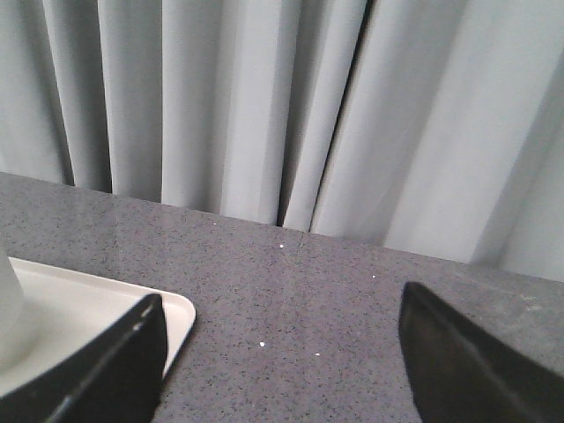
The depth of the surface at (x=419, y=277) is 23.1 inches.
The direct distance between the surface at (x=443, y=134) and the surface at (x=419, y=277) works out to 7.7 inches.
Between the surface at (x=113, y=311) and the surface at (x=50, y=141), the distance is 13.9 inches.
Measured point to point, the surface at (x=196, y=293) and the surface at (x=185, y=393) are 5.3 inches apart.
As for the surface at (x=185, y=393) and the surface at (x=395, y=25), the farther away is the surface at (x=395, y=25).
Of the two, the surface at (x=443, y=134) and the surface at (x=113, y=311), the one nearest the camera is the surface at (x=113, y=311).
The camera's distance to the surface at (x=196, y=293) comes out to 20.0 inches.
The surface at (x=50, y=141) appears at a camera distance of 26.9 inches.
